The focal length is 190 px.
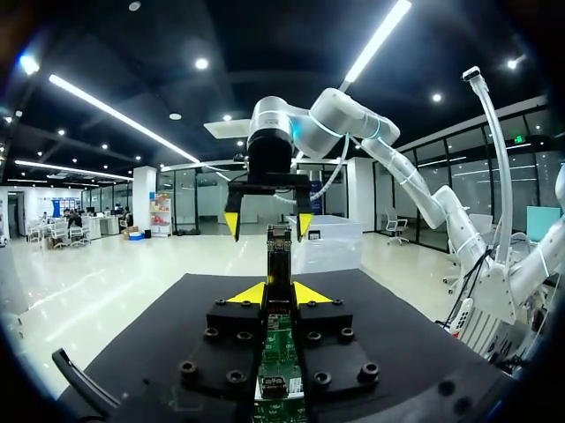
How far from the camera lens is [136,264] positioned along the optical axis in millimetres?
2474

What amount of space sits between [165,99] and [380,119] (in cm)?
322.1

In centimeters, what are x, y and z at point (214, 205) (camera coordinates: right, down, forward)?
(-214.1, -26.7, 538.6)

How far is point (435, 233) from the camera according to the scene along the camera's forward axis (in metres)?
3.598

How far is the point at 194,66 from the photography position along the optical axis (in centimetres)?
161.0

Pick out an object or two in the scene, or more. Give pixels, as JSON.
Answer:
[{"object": "module", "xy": [279, 252]}]

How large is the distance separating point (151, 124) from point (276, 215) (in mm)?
4202

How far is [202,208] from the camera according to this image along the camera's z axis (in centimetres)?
530.9

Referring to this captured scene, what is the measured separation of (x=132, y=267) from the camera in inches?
92.17

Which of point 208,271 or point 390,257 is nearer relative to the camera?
point 208,271

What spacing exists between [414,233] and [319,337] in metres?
5.360

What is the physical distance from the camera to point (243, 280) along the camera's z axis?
610mm

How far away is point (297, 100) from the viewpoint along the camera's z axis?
2708mm

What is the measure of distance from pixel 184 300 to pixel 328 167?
220.98 inches

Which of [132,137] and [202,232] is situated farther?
[202,232]

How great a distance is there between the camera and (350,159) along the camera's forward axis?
17.630 feet

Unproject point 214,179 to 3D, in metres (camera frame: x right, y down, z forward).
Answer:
(-2.192, -1.099, 5.443)

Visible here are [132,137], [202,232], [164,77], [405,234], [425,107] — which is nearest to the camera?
[164,77]
